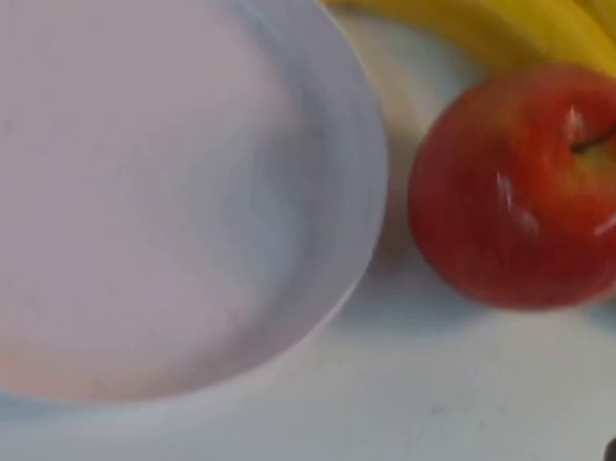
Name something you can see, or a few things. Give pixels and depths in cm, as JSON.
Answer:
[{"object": "pink plate", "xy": [315, 281], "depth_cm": 33.2}]

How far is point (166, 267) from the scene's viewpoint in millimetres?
323

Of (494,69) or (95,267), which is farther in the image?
(494,69)

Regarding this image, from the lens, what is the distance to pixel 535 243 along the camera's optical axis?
0.300 metres

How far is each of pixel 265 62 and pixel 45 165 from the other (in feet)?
0.290

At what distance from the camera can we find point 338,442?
316 mm

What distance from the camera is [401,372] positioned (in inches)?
13.15

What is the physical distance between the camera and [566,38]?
0.374m

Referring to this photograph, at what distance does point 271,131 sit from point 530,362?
0.118 metres

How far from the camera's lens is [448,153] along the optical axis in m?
0.315

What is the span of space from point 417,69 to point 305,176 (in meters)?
0.071

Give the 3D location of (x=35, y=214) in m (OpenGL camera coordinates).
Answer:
(-0.083, 0.005, -0.319)

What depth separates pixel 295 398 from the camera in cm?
31.8

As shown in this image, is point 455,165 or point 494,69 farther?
point 494,69

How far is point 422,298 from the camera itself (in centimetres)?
34.9

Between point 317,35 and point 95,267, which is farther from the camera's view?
point 317,35

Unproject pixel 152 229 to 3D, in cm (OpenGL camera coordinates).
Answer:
(-4.9, 0.0, -32.8)

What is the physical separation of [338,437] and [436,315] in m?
0.057
